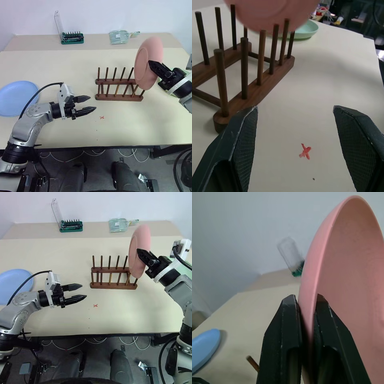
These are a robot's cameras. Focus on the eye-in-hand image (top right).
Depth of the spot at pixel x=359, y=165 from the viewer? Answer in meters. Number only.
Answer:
0.073
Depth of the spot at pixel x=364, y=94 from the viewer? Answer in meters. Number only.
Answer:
0.302
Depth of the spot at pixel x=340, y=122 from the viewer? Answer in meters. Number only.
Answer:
0.096
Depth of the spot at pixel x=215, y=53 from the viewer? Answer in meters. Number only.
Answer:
0.130
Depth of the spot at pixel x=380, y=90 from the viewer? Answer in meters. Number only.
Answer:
0.322
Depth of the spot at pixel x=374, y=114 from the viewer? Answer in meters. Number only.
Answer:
0.259
